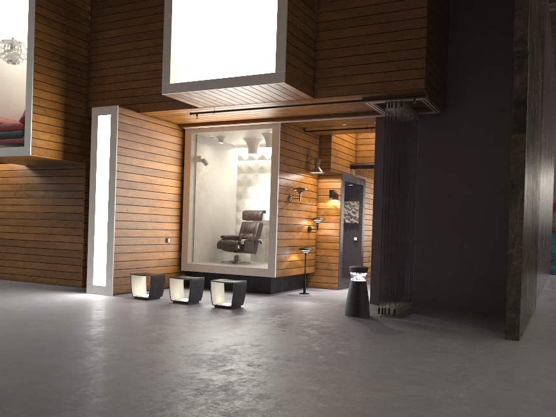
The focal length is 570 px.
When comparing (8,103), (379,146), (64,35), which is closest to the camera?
(379,146)

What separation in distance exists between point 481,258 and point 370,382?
4.69 m

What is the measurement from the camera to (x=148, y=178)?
9.95 metres

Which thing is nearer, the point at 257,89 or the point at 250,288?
the point at 257,89

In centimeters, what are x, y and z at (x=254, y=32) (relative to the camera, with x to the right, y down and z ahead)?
(-38, -295, 965)

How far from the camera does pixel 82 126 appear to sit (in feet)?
33.4

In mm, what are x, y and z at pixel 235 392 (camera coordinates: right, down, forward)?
(-300, 1307, 3983)

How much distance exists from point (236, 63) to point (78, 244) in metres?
4.27

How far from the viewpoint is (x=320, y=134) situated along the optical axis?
444 inches

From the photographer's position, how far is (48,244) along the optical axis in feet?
34.8

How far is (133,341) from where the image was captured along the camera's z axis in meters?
5.65

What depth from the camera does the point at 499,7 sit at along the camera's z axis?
8.44 meters

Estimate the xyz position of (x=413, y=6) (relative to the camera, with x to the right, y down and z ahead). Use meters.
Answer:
(1.80, -2.67, 7.60)

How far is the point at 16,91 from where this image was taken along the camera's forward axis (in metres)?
10.7

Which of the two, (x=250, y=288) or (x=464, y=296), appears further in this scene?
(x=250, y=288)

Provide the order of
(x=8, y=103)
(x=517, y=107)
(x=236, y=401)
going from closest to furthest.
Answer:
(x=236, y=401) → (x=517, y=107) → (x=8, y=103)

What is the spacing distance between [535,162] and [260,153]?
567cm

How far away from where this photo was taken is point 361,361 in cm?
506

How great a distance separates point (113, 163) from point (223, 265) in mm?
2647

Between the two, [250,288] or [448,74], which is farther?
[250,288]

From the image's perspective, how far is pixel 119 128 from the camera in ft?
30.6

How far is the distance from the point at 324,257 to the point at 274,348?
586 cm

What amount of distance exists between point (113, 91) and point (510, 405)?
27.4 feet
